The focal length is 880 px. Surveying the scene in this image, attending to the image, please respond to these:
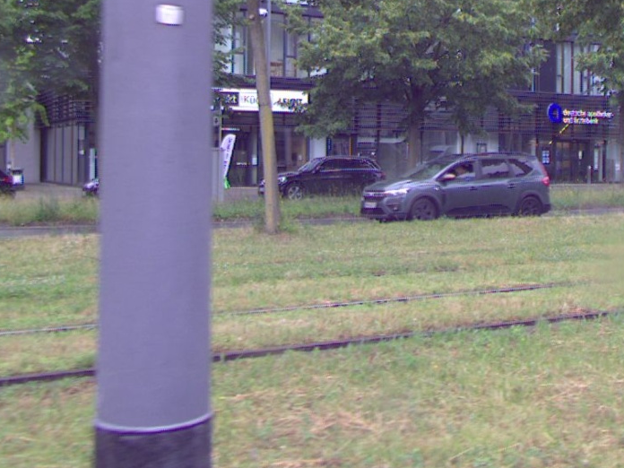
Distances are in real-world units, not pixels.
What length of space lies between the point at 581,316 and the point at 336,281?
9.53 ft

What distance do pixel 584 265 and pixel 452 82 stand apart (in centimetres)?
1868

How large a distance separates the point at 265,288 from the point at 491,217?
31.8ft

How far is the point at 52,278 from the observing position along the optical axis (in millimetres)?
9687

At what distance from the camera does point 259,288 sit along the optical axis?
879cm

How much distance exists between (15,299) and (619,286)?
19.3ft

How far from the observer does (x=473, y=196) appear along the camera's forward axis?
1917cm

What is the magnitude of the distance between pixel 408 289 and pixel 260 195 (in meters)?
6.00

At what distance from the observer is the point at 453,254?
11.7 metres

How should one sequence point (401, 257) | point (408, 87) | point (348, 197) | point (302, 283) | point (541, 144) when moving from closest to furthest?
point (302, 283), point (401, 257), point (348, 197), point (408, 87), point (541, 144)

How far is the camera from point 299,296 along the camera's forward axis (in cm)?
857

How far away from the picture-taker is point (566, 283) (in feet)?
30.2

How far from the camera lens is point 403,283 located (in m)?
9.25

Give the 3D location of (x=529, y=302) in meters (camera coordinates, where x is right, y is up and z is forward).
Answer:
(2.00, -0.60, 8.02)

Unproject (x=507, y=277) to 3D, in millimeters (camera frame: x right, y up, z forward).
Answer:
(2165, -461, 9641)

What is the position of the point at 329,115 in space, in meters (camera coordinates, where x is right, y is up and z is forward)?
(0.60, 3.63, 27.86)

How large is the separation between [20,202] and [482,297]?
607 inches

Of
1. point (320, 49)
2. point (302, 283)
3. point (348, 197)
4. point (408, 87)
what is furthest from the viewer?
point (408, 87)

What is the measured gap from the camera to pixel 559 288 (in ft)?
29.0

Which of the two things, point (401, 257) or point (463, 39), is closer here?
point (401, 257)

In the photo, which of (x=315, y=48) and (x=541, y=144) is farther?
(x=541, y=144)

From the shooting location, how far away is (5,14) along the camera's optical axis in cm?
2113

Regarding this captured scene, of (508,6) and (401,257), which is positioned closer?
(401,257)
